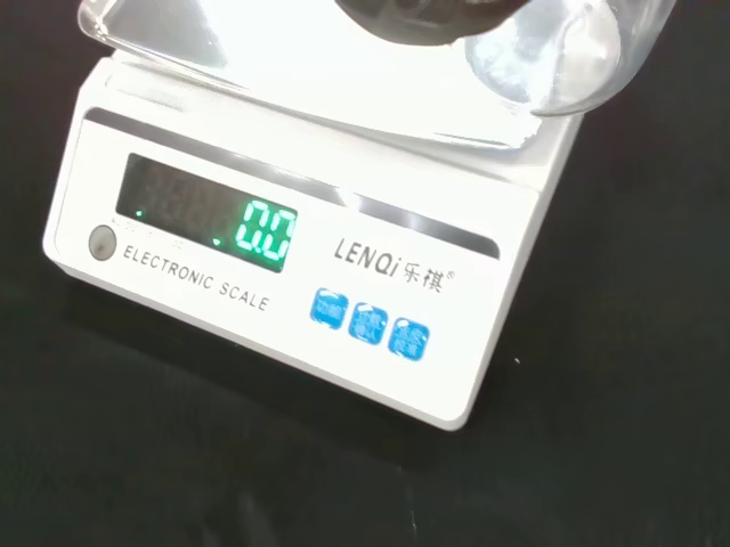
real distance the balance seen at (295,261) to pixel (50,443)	12.5 cm.
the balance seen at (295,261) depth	26.5 cm.
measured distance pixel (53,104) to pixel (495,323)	25.1 cm.
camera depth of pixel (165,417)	28.2 cm.
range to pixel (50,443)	28.2 cm.
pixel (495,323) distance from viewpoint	24.5 cm.
